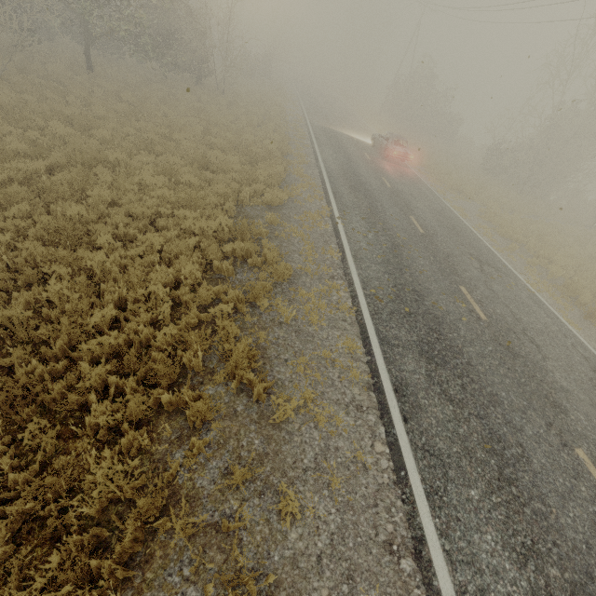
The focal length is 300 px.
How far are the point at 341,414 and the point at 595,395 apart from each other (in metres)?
6.58

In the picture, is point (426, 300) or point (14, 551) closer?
point (14, 551)

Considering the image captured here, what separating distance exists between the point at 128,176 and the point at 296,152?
10.4 metres

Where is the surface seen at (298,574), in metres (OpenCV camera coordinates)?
(0.01, 3.29, 3.55)

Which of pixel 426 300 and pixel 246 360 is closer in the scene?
pixel 246 360

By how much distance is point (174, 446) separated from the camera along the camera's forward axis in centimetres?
430

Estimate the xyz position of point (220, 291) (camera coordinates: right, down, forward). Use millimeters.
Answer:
(-1758, -137, 6738)

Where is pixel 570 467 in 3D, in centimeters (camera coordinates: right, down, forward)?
(486, 303, 532)

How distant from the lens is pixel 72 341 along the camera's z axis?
509 centimetres

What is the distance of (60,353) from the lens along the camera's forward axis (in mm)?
4863

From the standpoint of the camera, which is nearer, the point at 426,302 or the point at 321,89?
the point at 426,302

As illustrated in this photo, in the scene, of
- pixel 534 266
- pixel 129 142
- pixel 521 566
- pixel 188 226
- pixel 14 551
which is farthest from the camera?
pixel 534 266

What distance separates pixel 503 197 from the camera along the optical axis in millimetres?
21016

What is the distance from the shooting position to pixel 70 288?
573cm

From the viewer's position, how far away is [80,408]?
4488 millimetres

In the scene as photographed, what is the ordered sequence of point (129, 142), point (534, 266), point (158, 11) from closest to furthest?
point (129, 142), point (534, 266), point (158, 11)

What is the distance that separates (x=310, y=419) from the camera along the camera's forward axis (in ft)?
16.6

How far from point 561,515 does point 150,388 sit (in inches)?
268

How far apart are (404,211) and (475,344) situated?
7.92m

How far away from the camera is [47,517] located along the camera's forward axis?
351 cm

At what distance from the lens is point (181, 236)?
27.1ft
